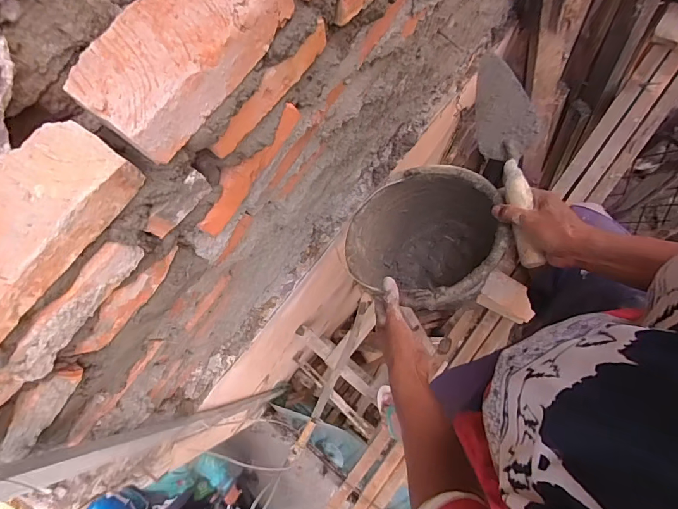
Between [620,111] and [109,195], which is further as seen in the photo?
[620,111]

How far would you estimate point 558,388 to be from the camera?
0.242 meters

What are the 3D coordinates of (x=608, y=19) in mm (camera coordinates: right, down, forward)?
(729, -635, 1073)

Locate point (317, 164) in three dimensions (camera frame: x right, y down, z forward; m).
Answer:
(-0.032, -0.136, 0.601)

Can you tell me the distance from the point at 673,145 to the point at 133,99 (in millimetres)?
2055

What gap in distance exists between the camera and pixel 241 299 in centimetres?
69.4

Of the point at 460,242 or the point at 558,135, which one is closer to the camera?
the point at 460,242

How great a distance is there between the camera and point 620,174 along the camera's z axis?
113.5 centimetres

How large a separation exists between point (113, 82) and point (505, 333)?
123.4 cm

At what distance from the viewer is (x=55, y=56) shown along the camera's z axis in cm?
32.2

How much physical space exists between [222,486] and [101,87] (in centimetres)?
258.0

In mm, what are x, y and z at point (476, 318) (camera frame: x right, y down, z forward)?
(434, 203, 1250)

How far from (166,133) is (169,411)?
56.1cm

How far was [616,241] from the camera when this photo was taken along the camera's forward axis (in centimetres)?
47.1

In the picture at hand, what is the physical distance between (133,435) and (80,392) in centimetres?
13.5

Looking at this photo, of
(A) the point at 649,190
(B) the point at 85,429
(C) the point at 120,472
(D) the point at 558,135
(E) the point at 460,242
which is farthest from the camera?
(A) the point at 649,190

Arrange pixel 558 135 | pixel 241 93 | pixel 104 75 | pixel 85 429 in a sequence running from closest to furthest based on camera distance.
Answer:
pixel 104 75, pixel 241 93, pixel 85 429, pixel 558 135

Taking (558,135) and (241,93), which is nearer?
(241,93)

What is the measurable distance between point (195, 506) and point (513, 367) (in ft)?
8.327

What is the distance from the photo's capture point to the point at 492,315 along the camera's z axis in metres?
1.237

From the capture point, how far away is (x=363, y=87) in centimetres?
55.3

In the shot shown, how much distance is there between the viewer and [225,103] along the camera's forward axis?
0.334 metres

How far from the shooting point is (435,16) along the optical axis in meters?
0.591
